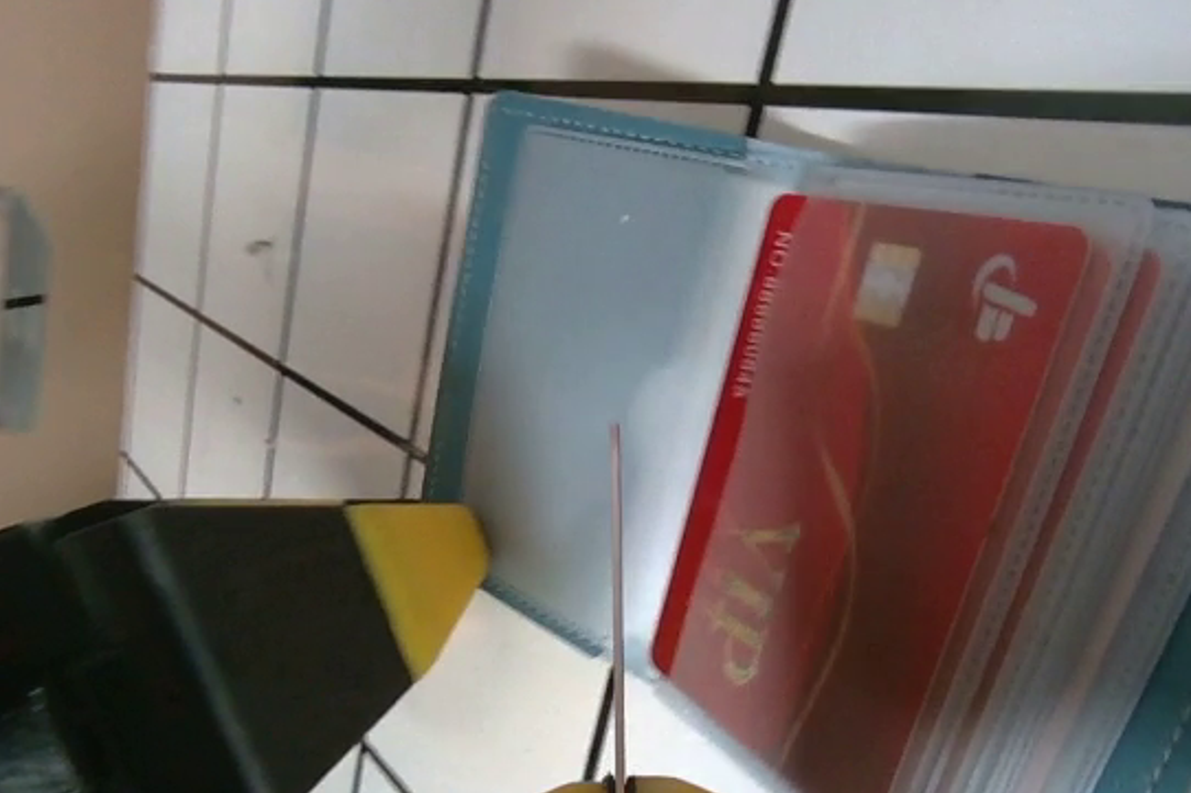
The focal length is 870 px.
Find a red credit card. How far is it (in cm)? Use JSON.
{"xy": [906, 332], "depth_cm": 11.7}
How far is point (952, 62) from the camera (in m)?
0.132
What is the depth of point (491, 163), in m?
0.215
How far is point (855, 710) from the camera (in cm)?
12.5
